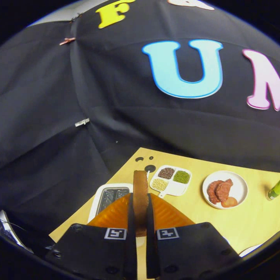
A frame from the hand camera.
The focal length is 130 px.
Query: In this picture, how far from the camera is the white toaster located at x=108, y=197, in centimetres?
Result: Depth: 31.9 centimetres.
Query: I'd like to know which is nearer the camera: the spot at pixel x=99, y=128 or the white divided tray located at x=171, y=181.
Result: The white divided tray located at x=171, y=181, by the look of it.
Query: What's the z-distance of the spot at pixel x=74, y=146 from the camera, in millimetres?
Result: The camera is 774 millimetres from the spot at pixel x=74, y=146.
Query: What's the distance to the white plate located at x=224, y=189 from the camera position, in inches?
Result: Around 14.8 inches.
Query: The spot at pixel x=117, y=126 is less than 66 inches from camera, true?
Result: yes
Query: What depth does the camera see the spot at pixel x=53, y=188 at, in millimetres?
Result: Maybe 645 millimetres.
